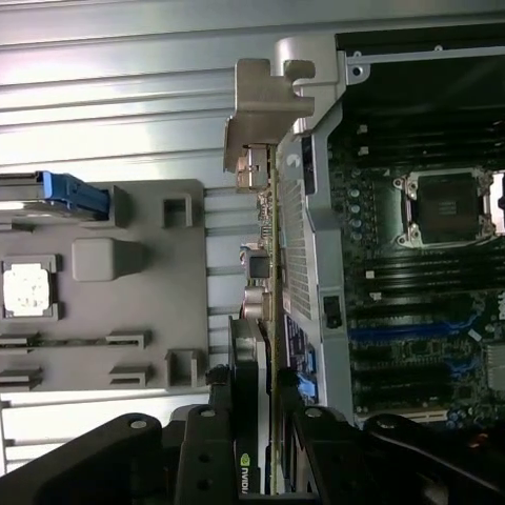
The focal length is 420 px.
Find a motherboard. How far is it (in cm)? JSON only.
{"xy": [448, 200], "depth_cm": 39.8}
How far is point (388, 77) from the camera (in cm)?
27.8
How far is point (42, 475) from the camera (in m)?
0.079
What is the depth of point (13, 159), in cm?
41.6
